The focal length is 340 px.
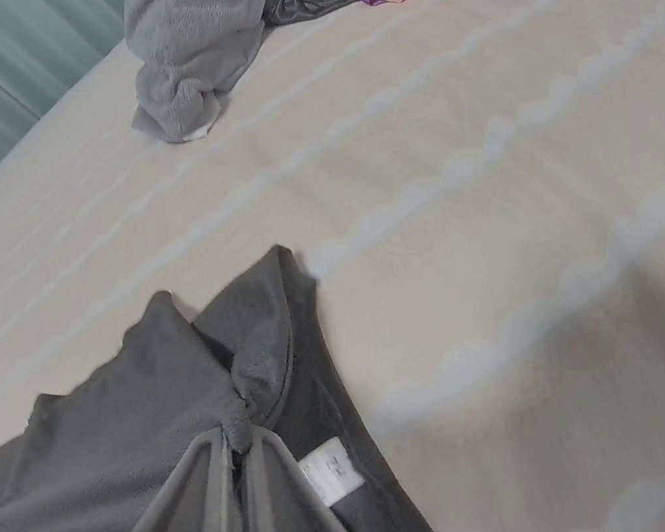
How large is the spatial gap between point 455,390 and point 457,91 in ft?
0.534

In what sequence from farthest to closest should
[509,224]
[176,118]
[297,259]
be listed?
[176,118] → [297,259] → [509,224]

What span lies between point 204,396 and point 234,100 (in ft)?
0.845

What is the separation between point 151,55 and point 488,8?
279 mm

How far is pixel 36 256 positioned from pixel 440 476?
43.4 cm

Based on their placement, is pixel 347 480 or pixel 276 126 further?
pixel 276 126

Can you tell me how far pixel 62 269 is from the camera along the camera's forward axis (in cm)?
26.0

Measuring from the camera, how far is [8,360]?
22.6 centimetres

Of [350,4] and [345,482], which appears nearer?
[345,482]

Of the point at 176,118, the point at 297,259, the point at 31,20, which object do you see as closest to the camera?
the point at 297,259

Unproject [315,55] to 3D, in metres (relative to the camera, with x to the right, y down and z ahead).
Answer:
(-0.006, -0.180, 0.270)

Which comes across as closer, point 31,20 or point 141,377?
point 141,377

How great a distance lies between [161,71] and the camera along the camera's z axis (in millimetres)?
242

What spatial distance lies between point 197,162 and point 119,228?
0.091m

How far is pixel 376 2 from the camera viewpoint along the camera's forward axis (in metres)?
0.283

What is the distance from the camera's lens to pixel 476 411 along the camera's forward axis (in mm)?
118

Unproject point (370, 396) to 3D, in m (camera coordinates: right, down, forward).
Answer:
(0.016, 0.051, 0.133)

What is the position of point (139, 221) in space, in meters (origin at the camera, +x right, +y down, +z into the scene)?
(-0.154, -0.037, 0.245)

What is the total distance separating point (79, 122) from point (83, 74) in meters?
0.926

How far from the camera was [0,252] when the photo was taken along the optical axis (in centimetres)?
37.1

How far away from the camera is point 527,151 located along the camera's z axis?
0.158 meters

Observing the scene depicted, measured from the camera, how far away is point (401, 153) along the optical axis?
184mm

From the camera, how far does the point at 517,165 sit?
15.7cm
